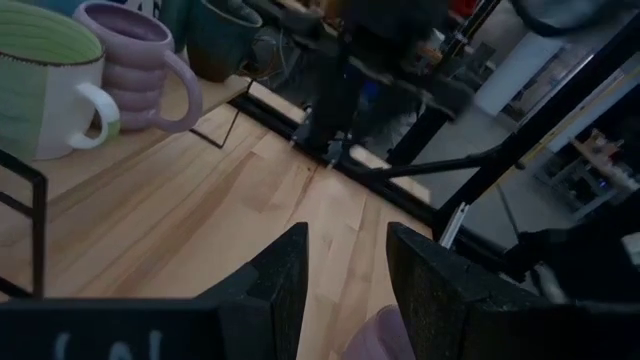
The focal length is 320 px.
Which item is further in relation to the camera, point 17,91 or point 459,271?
point 17,91

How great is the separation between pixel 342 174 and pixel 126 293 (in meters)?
0.533

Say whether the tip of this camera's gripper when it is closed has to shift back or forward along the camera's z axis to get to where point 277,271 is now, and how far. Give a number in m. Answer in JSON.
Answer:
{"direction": "back", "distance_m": 0.039}

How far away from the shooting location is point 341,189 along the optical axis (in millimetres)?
753

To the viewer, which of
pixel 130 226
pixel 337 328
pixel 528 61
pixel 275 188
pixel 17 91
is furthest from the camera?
pixel 528 61

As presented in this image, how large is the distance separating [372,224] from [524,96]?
5525 millimetres

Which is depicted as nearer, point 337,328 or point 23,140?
point 23,140

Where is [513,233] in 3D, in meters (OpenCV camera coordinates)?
(1.874, 0.493, 3.149)

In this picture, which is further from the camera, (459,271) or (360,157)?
(360,157)

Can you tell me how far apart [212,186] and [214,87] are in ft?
0.545

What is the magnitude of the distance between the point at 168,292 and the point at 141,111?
0.718 feet

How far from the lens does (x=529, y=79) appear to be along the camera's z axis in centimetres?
489.3

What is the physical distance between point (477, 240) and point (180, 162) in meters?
0.742

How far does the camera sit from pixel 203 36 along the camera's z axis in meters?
0.467

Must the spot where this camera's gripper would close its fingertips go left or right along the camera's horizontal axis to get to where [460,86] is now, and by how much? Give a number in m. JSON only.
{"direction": "right", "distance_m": 0.103}

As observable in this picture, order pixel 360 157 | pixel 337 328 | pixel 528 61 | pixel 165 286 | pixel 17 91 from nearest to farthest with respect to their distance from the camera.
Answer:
pixel 17 91, pixel 165 286, pixel 337 328, pixel 360 157, pixel 528 61

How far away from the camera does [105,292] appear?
363mm

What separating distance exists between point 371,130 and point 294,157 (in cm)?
46.5

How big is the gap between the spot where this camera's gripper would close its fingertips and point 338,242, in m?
0.520

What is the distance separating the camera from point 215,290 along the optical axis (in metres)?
0.064

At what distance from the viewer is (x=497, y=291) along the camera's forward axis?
62 millimetres

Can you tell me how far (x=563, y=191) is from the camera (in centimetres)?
473.6

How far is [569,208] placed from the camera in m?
4.718

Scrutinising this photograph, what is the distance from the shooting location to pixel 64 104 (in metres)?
0.241

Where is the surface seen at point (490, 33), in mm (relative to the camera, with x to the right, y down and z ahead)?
(2530, -2247, 4821)

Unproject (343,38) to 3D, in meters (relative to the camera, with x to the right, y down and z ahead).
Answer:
(0.019, -0.126, 0.282)

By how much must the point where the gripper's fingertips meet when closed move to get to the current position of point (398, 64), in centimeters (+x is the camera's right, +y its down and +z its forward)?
(5.6, -12.1, 16.8)
